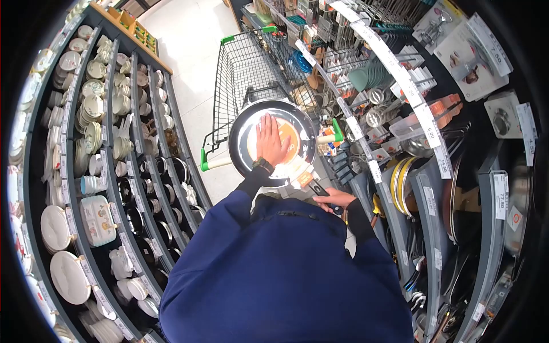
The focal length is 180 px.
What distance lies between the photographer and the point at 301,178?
55.7cm

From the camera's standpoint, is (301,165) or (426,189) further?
(301,165)

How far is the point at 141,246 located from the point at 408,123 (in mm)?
1427

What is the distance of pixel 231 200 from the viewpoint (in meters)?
0.45

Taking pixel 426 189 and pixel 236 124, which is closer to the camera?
pixel 426 189

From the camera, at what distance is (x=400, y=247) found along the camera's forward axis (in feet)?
2.24

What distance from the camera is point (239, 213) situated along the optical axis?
44.7cm

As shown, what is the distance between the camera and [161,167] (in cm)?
118.4

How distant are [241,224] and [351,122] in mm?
609

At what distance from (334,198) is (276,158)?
0.23 metres

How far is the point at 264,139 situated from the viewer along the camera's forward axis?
56.8 centimetres

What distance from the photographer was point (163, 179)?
1181mm

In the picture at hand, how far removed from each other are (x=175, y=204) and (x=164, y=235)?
365mm

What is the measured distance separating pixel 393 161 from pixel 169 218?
149.7cm

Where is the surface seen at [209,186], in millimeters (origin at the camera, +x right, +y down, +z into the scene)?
(-682, 80, 1644)

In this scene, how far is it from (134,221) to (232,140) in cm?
83.8

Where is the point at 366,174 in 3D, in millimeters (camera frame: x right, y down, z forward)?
(545, -25, 1003)

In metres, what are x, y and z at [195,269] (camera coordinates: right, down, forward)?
(-0.130, 0.141, 0.226)

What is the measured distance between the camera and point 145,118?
1.23 metres

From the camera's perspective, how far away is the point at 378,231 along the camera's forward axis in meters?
0.99
